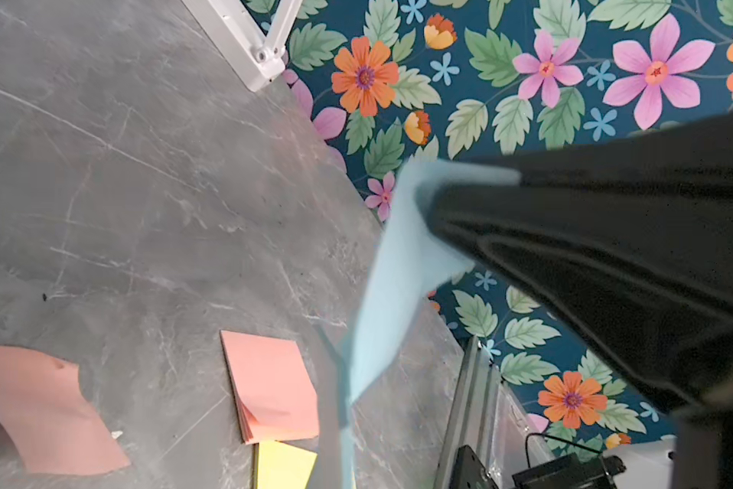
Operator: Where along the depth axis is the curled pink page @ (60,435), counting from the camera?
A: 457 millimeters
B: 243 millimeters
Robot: B
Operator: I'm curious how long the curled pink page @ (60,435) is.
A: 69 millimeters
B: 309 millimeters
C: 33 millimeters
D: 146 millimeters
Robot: A
